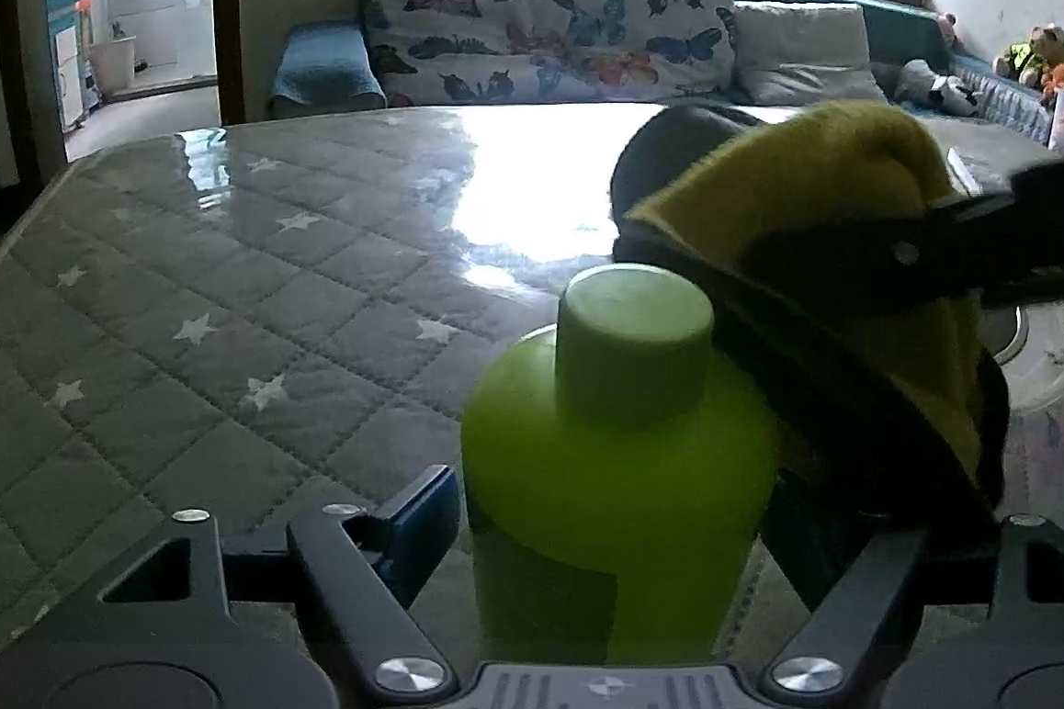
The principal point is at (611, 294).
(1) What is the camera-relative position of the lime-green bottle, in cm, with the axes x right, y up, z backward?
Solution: (0.2, -2.1, -10.5)
